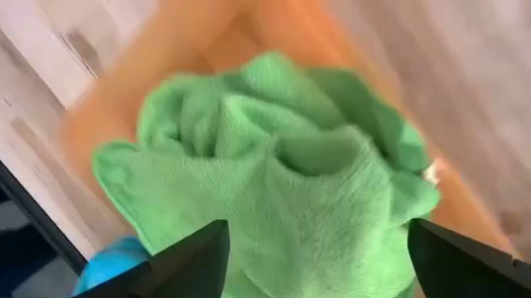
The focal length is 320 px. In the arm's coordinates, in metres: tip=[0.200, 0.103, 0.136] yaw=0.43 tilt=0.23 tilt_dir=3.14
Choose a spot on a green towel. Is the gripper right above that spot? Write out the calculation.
Green towel: pixel (297, 198)
Going straight down, the gripper lands at: (334, 192)
Gap right in the image ≈ -0.018 m
Gap up in the image ≈ -0.005 m
Image right, in the arm's axes = (cos(yaw), sin(yaw)) = (cos(0.43), sin(0.43)) = (0.909, 0.417)
Image up, in the arm's axes = (-sin(yaw), cos(yaw)) = (-0.417, 0.909)
Move = gap right · image right + gap up · image up = -0.018 · (0.909, 0.417) + (-0.005) · (-0.417, 0.909) = (-0.014, -0.012) m
New position = tip + move = (0.200, 0.103) + (-0.014, -0.012) = (0.186, 0.091) m
Length of the move = √((-0.014)² + (-0.012)²) = 0.018 m
Lined up (within 0.02 m)? 0.018 < 0.02, so yes
